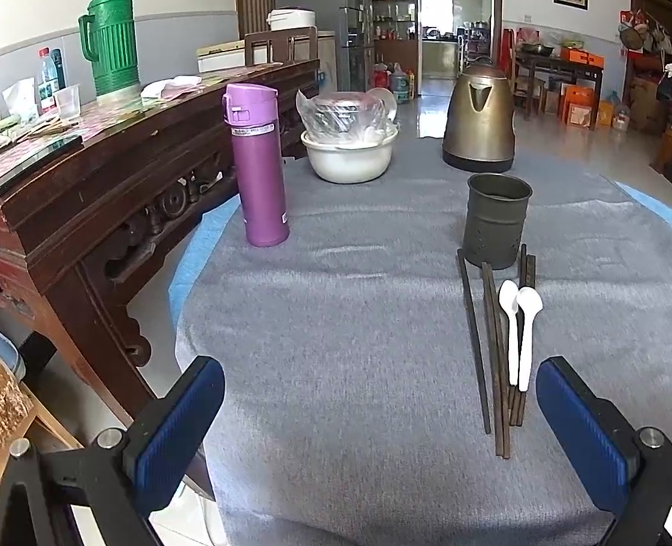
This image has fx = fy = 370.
Q: Depth check: which is nearer the camera, the spot at pixel <352, 27> or the spot at pixel <166, 486>?
A: the spot at pixel <166, 486>
Q: What's the depth of the spot at pixel <422, 115> in this frame? Round it.
A: Depth: 333 centimeters.
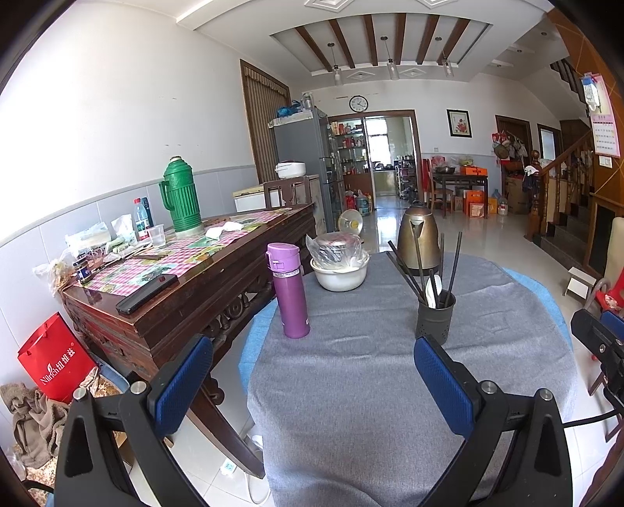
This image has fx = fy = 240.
Q: Depth check: which is nearer the camera, the spot at pixel <351, 96> or the spot at pixel <311, 104>?
A: the spot at pixel <311, 104>
Q: What's the depth of the spot at pixel <346, 89> in this frame? Round it.
A: Depth: 365 centimeters.
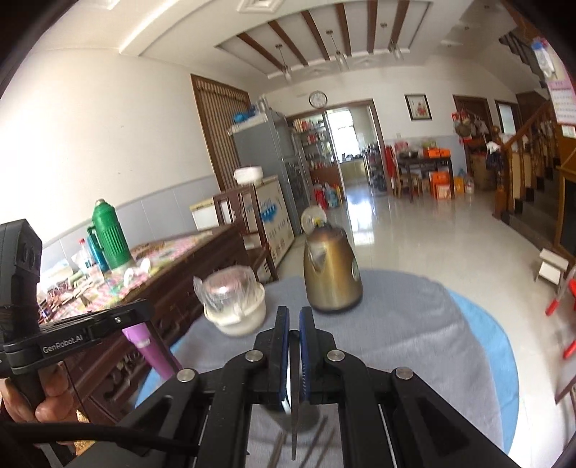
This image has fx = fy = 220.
Q: Depth check: which is nearer the camera, the spot at pixel <299, 155> or the spot at pixel <218, 139>?
A: the spot at pixel <218, 139>
Q: What's the depth of the spot at pixel <153, 300> in this frame? Round it.
A: Depth: 55 centimeters.
